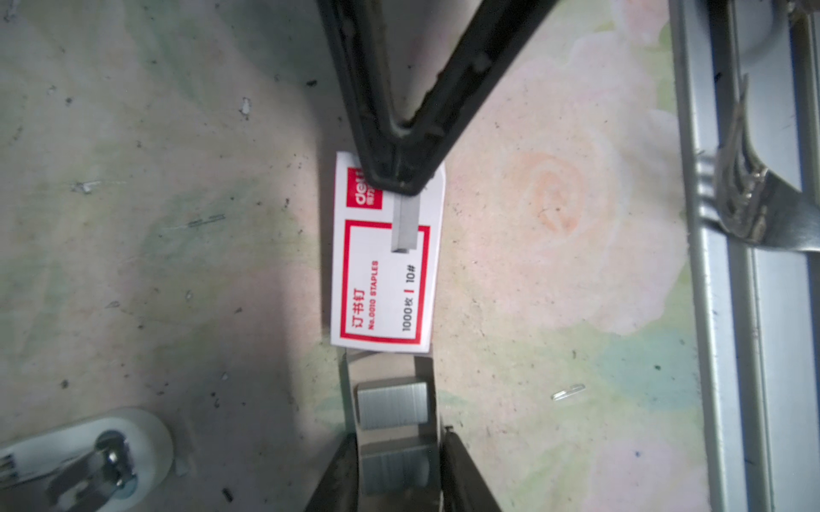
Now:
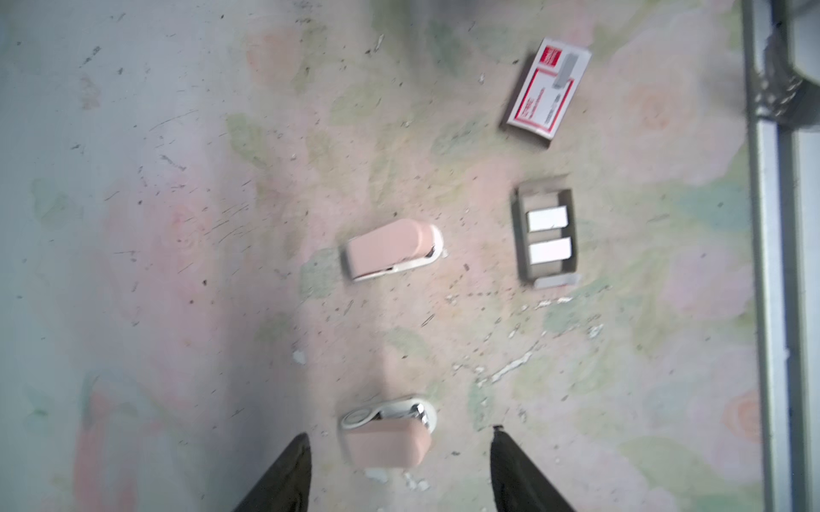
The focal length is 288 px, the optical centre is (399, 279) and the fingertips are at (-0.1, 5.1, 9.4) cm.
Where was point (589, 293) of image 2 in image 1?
out of view
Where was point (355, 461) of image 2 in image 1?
out of view
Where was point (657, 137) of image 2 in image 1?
[561, 247]
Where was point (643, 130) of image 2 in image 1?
[538, 233]
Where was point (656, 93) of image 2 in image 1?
[556, 167]
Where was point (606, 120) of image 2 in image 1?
[478, 210]
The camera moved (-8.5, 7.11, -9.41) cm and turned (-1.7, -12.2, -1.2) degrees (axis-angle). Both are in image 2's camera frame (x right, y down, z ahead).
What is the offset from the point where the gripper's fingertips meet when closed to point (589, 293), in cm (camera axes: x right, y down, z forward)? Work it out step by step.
Match in image 1: out of view, so can't triangulate
Depth by eye ≈ 19.0 cm
Right of the camera = (x − centre x) × depth / focal length = (589 − 399) × 19.0 / 288 = 12.5 cm
Down from the camera = (y − centre y) × depth / focal length = (293 − 279) × 19.0 / 288 = 0.9 cm
From the fingertips = (right, down, depth) − fingertips = (12.5, 0.9, 19.0) − (-0.1, 5.1, 9.4) = (12.6, -4.2, 9.6) cm
Between the fingers? no
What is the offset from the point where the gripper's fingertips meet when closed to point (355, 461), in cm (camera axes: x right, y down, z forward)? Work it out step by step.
Match in image 1: out of view, so can't triangulate
Depth by eye ≈ 20.6 cm
Right of the camera ≈ -3.1 cm
Down from the camera ≈ 12.1 cm
From the fingertips = (right, down, depth) − fingertips = (-3.1, 12.1, 20.6) − (-0.1, 5.1, 9.4) = (-3.0, 7.0, 11.2) cm
Between the fingers? no
